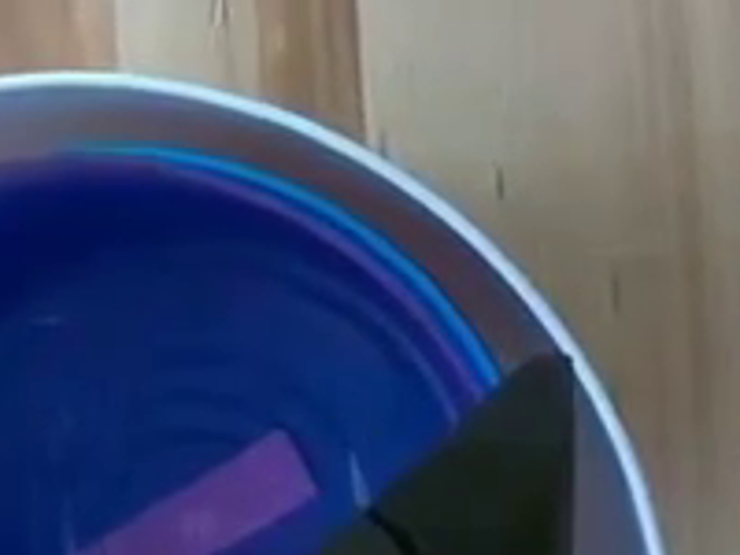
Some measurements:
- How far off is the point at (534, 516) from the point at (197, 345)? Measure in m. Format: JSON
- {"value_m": 0.133}
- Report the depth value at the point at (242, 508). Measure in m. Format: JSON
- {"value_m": 0.207}
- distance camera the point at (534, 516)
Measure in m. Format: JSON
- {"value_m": 0.078}
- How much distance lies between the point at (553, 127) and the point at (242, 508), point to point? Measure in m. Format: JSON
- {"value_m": 0.084}
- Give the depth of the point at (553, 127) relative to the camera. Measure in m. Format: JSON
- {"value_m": 0.209}
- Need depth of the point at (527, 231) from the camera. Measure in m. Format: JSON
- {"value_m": 0.212}
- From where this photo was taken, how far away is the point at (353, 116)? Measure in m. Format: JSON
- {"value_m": 0.219}
